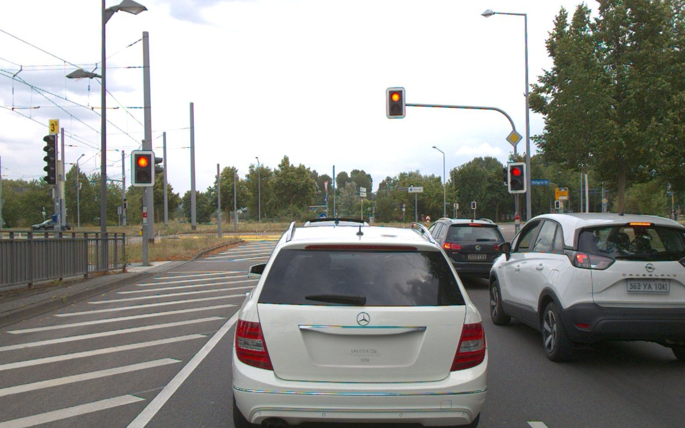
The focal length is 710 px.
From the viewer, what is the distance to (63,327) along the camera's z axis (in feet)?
31.9

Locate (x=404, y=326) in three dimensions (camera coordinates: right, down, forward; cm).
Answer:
(37, 64, 426)

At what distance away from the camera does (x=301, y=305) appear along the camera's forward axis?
4337 millimetres

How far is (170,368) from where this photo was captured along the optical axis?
7.23 m

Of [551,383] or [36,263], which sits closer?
[551,383]

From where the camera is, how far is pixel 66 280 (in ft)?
45.6

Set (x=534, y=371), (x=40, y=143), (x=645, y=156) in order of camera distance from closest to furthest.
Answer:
(x=534, y=371) → (x=40, y=143) → (x=645, y=156)

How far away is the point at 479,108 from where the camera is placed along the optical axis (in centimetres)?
2423

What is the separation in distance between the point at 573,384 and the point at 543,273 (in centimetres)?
178

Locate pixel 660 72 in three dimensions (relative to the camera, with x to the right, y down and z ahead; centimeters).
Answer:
(1396, -590, 3114)

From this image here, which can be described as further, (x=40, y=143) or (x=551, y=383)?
(x=40, y=143)

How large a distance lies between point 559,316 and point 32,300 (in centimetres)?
818

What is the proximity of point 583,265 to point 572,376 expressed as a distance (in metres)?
1.12

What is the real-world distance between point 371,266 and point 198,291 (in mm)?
10452

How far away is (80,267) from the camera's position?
14.8 metres

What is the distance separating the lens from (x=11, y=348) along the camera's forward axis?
826 centimetres

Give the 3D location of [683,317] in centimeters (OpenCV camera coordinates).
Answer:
(345, 100, 718)

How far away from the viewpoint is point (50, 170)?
20.5 m

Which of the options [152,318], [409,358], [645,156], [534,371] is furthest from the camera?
[645,156]

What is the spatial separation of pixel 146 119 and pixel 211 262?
9835mm

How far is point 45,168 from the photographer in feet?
66.8

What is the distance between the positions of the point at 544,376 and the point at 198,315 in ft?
19.2

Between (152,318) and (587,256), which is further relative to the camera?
(152,318)
